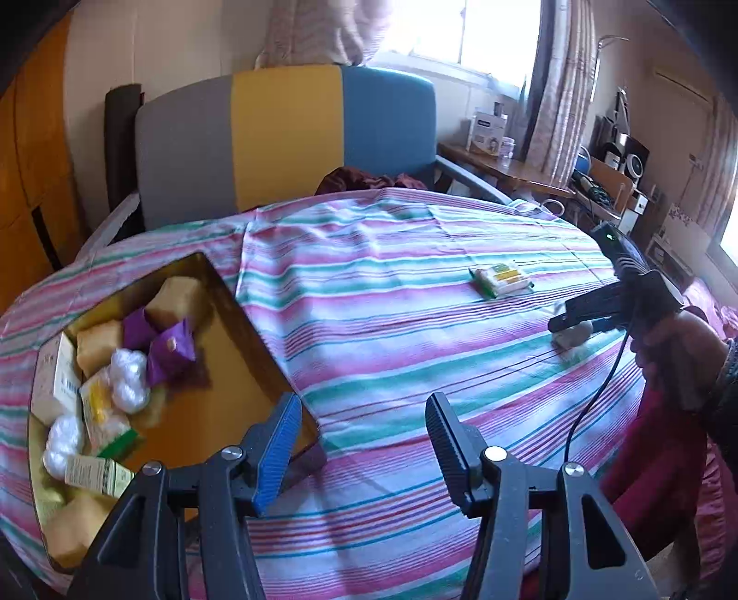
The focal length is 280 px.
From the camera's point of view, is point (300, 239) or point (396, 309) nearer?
point (396, 309)

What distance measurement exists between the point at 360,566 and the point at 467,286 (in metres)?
0.346

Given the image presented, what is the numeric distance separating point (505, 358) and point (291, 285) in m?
0.260

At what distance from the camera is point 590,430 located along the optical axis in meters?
0.211

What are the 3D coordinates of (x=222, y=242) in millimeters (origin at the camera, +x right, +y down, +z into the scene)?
(-223, -128, 399)

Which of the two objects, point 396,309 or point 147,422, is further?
point 396,309

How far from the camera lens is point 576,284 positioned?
41.8 cm

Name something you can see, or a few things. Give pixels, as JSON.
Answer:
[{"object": "gold tin", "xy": [258, 351]}]

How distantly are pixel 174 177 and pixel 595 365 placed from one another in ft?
3.846

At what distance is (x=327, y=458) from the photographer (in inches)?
7.72

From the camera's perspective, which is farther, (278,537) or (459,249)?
(459,249)

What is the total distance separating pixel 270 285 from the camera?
0.341 metres

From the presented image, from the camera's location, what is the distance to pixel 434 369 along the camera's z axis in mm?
263

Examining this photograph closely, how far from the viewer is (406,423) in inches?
8.63

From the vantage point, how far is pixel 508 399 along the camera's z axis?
0.241 meters

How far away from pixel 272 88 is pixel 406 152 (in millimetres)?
533

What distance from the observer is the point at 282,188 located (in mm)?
860

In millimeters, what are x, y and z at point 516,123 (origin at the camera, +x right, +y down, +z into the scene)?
(883, -1149, 1155)
